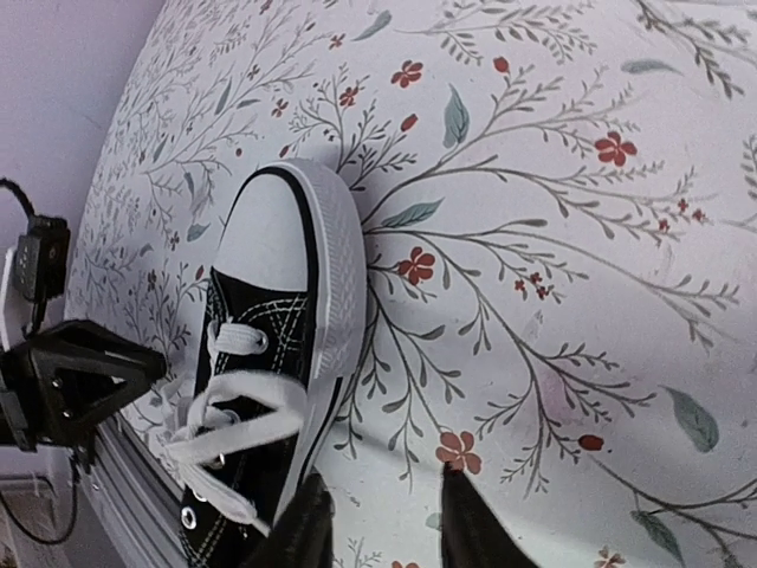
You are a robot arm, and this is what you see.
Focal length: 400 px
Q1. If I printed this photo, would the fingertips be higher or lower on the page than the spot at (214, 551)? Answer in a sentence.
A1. In the photo, the fingertips appear higher than the spot at (214, 551).

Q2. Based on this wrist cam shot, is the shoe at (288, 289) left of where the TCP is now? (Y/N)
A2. Y

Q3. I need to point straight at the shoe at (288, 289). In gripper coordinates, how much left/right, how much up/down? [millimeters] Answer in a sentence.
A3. The gripper should go 34 millimeters to the left and 24 millimeters up.

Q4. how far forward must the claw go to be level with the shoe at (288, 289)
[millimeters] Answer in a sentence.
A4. The remaining forward travel before the fingers are even with the shoe at (288, 289) is 66 millimeters.

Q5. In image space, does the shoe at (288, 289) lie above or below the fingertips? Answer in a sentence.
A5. In the picture, the shoe at (288, 289) is above the fingertips.

